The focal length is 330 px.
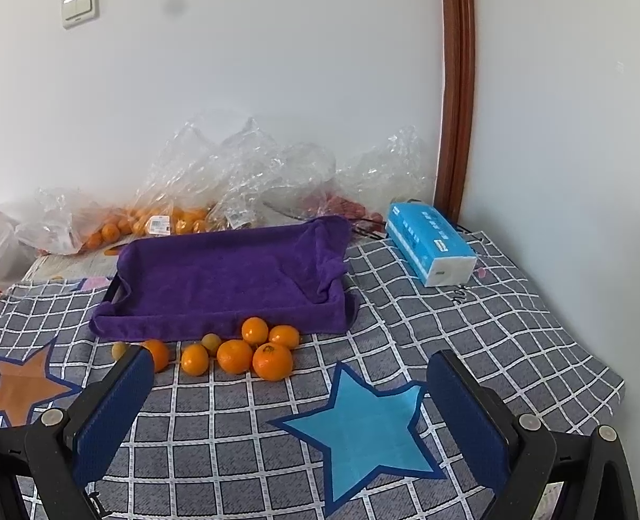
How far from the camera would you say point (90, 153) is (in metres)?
0.55

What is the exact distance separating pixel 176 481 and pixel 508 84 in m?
0.77

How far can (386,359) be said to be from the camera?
1.160ft

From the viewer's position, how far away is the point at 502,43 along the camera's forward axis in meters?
0.46

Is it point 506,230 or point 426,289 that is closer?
point 426,289

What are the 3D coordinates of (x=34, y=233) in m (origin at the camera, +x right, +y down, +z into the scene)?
(-0.531, -0.050, 0.437)

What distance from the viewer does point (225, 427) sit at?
10.95 inches

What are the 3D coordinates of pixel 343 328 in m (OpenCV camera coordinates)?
(0.029, 0.083, 0.392)

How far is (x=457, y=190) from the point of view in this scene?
0.72m

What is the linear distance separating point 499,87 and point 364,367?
57.4 centimetres

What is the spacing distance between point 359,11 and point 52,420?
28.77 inches

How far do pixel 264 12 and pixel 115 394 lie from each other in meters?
0.66

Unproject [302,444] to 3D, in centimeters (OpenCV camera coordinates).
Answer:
(-1.3, 17.1, 26.8)

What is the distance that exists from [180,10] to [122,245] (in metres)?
0.48

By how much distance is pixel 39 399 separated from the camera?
25.9 cm

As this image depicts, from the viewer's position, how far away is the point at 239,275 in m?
0.48

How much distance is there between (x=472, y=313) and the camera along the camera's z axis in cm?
41.2

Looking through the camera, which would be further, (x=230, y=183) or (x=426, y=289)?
(x=230, y=183)

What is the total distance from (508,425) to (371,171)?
60.7 centimetres

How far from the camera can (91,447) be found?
5.6 centimetres

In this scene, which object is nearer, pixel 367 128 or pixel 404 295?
pixel 404 295
